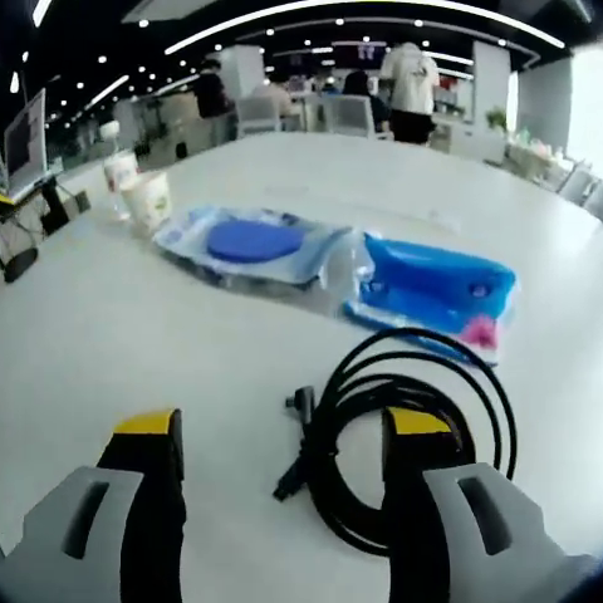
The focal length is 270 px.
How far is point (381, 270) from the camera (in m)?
0.20
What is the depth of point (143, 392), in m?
0.16
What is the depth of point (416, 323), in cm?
17.5
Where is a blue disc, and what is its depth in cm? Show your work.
Location: (240, 241)
Edge pixels: (207, 241), (302, 241)
Span in the image = 302 − 207 = 95 px
True span ≈ 9.9 cm
Distance = focal length × true span ÷ span in the image = 270 × 9.9 ÷ 95 = 28.1 cm
